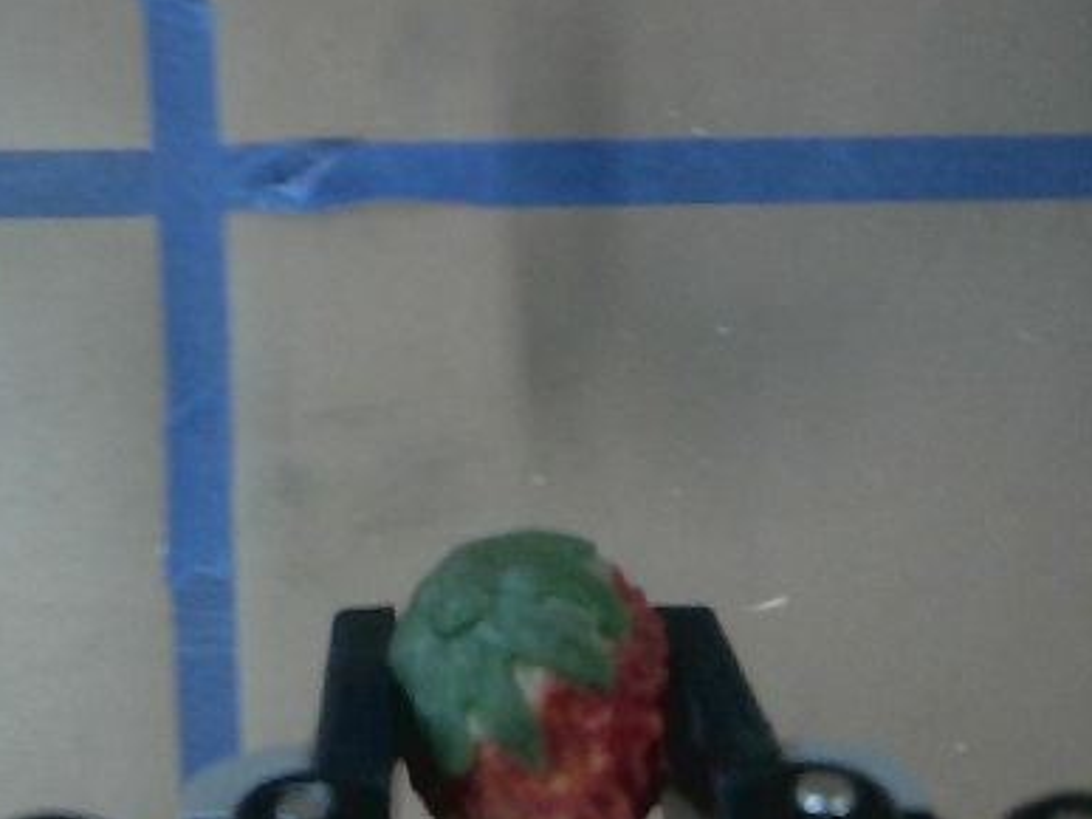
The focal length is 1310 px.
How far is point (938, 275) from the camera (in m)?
0.202
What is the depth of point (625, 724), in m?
0.129
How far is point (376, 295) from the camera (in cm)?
19.8
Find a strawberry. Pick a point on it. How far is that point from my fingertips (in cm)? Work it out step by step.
Where the fingertips would meet: at (523, 690), depth ~ 16.0 cm
Strawberry: at (529, 650), depth ~ 12.9 cm
Ahead = object depth - fingertip depth = 12.9 - 16.0 = -3.1 cm
Right of the fingertips ~ -0.2 cm
Down from the fingertips ~ -1.5 cm
Straight-line distance = sqrt(ahead**2 + right**2 + down**2) = sqrt((-3.1)**2 + (-0.2)**2 + (-1.5)**2) = 3.4 cm
